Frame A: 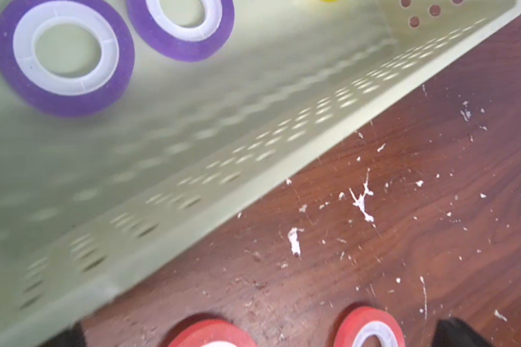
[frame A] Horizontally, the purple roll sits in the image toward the left.
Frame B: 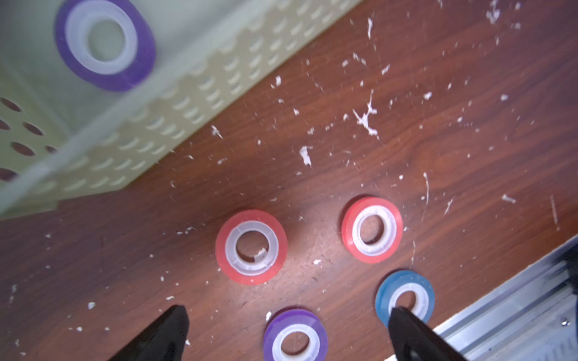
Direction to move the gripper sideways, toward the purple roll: left.
